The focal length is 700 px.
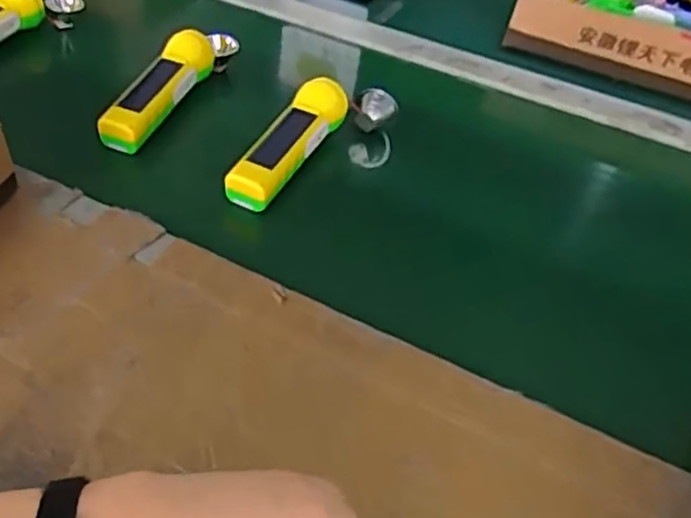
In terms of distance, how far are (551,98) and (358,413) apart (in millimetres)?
501

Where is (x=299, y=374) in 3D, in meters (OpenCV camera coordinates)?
(-0.034, 0.084, 0.499)

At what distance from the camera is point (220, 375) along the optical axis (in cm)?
48.7

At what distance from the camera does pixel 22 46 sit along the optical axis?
2.579 ft

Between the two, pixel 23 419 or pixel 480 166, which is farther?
pixel 480 166

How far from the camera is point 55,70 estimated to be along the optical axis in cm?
81.7

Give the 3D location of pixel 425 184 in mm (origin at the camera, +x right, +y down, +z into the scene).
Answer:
(89, -85, 871)

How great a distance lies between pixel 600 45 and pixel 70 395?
69.0 cm

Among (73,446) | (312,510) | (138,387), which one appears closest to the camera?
(312,510)

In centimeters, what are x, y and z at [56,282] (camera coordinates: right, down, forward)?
(-23.1, 1.8, 53.2)

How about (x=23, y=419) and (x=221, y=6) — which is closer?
(x=23, y=419)

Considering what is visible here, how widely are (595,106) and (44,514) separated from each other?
0.717 metres

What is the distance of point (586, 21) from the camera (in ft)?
2.809

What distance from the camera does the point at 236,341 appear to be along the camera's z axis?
1.687ft

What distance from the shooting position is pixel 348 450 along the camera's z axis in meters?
0.462

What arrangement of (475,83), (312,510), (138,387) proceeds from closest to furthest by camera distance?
1. (312,510)
2. (138,387)
3. (475,83)

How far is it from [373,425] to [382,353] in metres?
0.065

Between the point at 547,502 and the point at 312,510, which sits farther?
the point at 547,502

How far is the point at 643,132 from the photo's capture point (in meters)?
0.813

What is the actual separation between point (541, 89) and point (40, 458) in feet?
2.200

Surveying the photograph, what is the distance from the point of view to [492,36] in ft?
2.947

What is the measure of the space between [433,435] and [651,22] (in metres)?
0.563

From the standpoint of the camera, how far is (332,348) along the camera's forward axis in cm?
52.2
